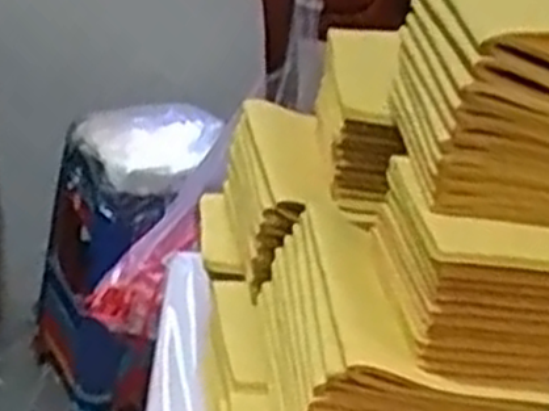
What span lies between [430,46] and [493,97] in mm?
93

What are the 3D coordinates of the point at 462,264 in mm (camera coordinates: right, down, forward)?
(86, 27, 471)

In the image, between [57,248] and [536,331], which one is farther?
[57,248]

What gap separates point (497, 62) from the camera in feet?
1.563

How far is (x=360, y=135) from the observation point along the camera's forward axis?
0.638 meters

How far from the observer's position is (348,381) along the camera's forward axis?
19.24 inches

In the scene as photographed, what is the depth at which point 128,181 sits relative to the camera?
5.766ft

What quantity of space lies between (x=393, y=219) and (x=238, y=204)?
197 millimetres

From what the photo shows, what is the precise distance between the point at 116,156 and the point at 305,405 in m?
1.320

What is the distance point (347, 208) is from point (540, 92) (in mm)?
199

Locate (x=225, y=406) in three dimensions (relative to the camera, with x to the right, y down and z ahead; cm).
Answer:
(-2.7, 11.0, 57.4)

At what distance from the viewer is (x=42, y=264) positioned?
2.195 metres

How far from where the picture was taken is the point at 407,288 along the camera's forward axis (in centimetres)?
52.2

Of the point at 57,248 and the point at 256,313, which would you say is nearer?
the point at 256,313

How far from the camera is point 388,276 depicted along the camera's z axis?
21.92 inches

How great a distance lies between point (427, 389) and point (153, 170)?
1.277 meters

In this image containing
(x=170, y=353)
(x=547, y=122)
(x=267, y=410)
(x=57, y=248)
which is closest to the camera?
(x=547, y=122)

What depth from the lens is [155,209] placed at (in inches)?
69.17

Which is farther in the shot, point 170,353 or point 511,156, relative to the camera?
point 170,353

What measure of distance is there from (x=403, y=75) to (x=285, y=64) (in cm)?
81.4

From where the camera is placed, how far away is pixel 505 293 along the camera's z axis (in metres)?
0.486

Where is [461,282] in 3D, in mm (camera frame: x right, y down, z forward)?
(86, 36, 478)

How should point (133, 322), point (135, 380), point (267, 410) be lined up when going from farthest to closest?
point (135, 380)
point (133, 322)
point (267, 410)
